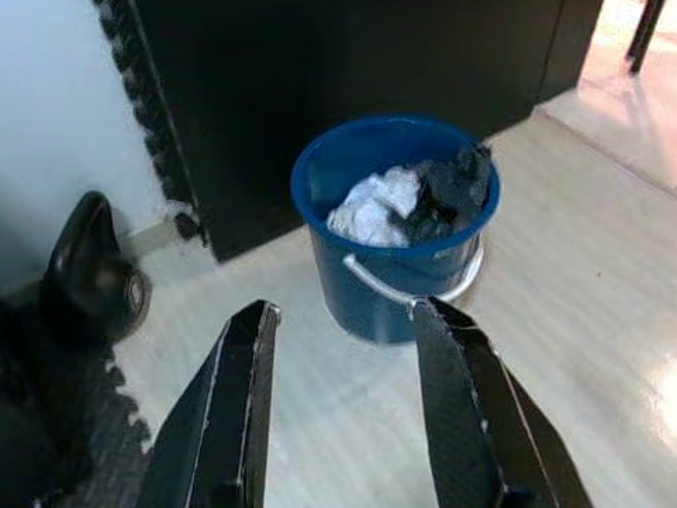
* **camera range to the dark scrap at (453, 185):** 34.7 inches
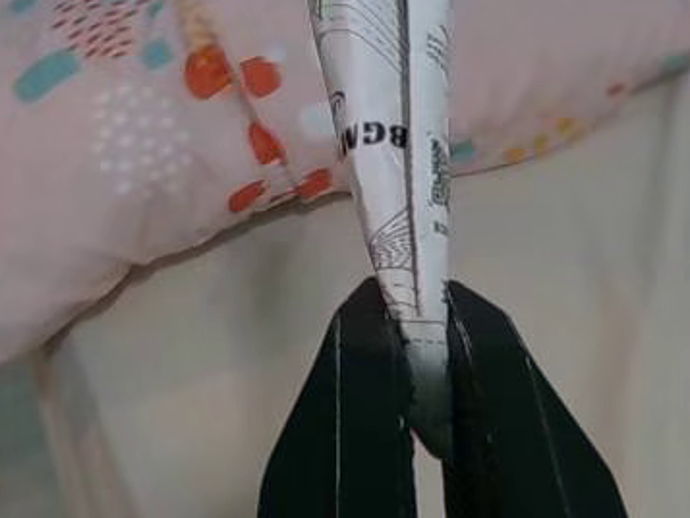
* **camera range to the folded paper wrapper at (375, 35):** 4.0 inches
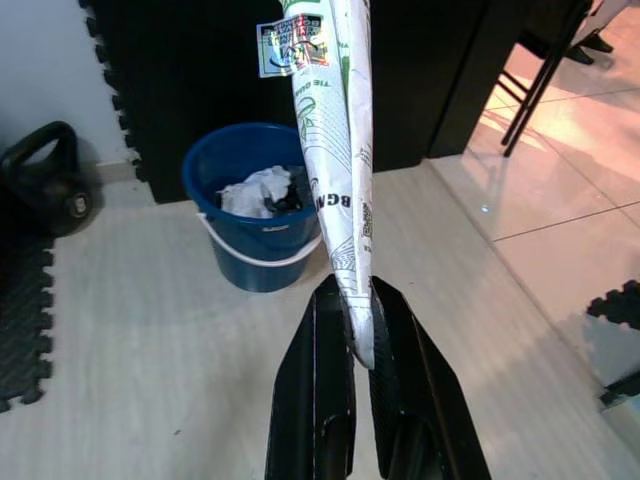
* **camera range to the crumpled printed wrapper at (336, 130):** 4.3 inches
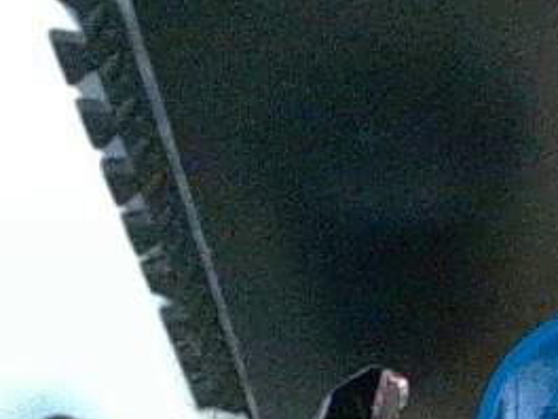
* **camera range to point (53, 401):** 29.8 inches
